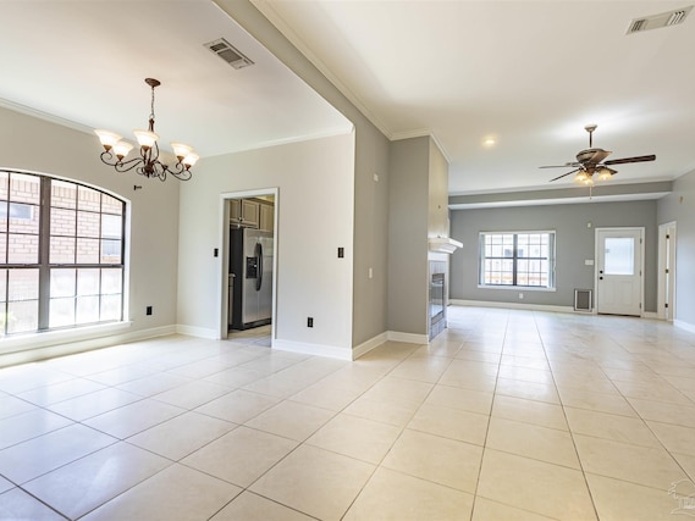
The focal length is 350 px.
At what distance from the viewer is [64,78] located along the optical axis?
10.4 ft

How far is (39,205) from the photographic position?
4048mm

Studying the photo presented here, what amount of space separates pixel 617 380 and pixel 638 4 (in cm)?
325

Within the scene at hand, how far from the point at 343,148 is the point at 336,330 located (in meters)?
2.19

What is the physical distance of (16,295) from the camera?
12.7ft

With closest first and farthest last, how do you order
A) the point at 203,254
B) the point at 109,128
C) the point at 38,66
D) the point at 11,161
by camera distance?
the point at 38,66 → the point at 11,161 → the point at 109,128 → the point at 203,254

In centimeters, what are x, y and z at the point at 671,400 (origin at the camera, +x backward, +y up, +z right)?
(-297, -120, 277)

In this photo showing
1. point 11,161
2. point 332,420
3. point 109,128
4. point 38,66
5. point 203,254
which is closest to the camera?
point 332,420

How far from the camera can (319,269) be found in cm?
429

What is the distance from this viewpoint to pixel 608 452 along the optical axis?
2147mm

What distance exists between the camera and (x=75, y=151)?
4237 millimetres

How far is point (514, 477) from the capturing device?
1.88 meters

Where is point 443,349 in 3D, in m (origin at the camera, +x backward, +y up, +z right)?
(-4.61, -1.19, 1.28)

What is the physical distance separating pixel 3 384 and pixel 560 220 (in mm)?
10259

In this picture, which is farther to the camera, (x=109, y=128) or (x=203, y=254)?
(x=203, y=254)

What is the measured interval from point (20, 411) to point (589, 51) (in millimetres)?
5441

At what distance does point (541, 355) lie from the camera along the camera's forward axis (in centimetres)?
440

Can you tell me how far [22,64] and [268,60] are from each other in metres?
2.15

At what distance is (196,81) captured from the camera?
316 centimetres

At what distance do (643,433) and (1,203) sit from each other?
20.5 ft

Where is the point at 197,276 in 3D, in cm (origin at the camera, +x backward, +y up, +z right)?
(-527, -24, -230)

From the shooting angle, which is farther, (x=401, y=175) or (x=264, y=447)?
(x=401, y=175)

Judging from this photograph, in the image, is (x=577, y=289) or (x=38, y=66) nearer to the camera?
(x=38, y=66)
